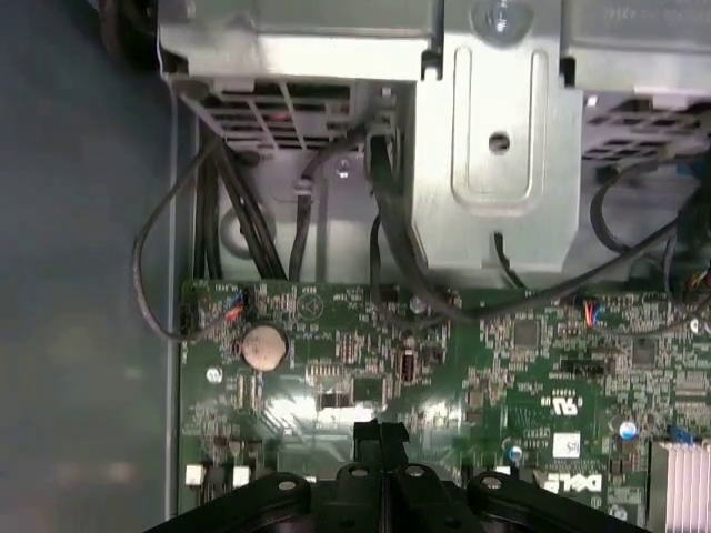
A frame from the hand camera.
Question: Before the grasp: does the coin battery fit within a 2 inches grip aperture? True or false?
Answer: true

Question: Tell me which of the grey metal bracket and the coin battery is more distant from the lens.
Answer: coin battery

